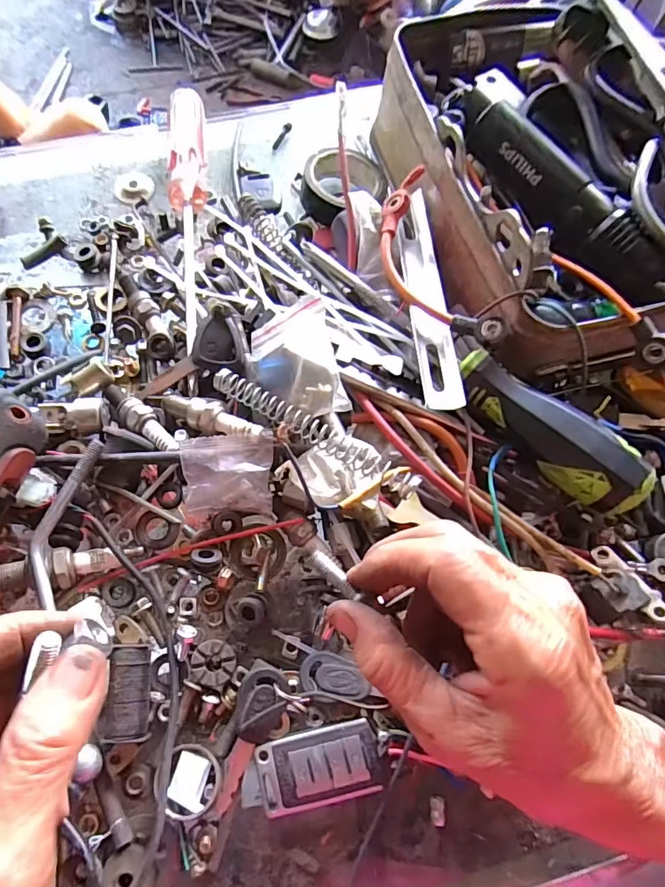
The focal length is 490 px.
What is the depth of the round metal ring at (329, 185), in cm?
33.3
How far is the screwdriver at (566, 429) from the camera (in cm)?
25.1
